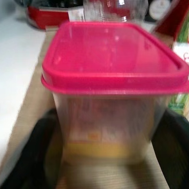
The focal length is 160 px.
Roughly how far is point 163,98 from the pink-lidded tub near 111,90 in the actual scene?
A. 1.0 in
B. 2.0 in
A
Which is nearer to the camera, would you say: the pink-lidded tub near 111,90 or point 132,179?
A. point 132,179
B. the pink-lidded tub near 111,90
B
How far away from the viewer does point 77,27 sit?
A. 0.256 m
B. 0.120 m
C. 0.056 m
B
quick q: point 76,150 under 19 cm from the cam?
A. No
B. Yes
B
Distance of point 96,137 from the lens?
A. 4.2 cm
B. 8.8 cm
B
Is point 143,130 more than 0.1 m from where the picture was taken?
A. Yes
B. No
B
